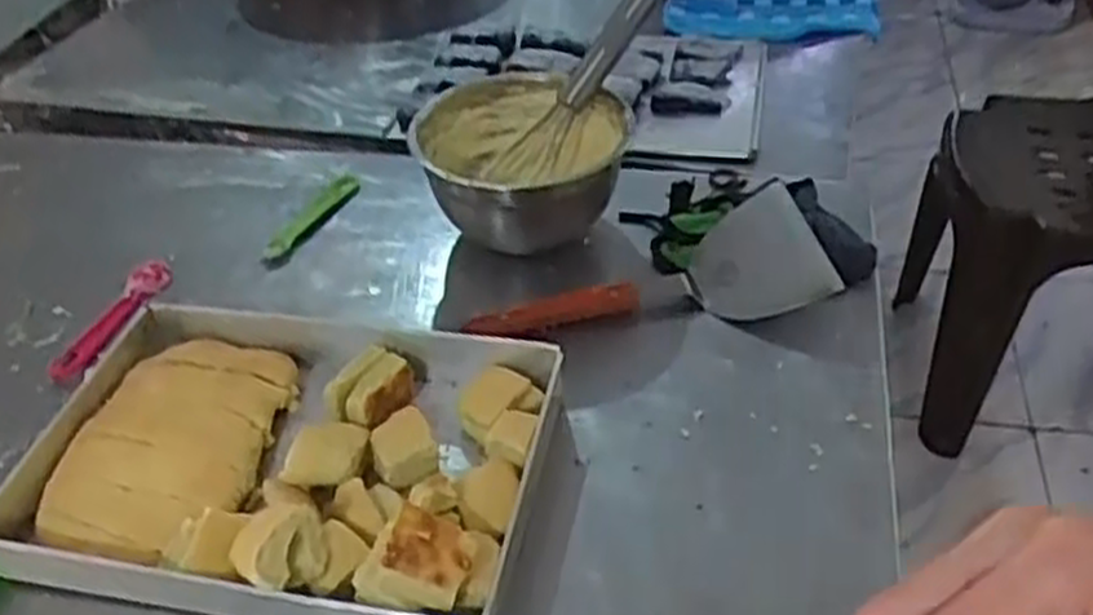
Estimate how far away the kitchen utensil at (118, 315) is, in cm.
78.6
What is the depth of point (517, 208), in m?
0.772
